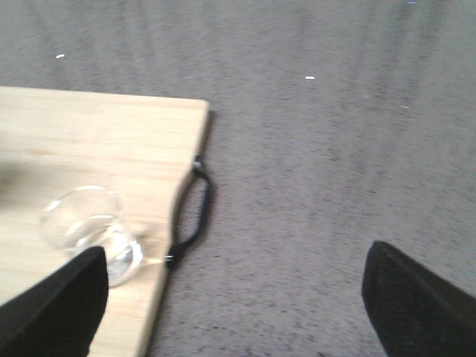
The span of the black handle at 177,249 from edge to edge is three centimetres.
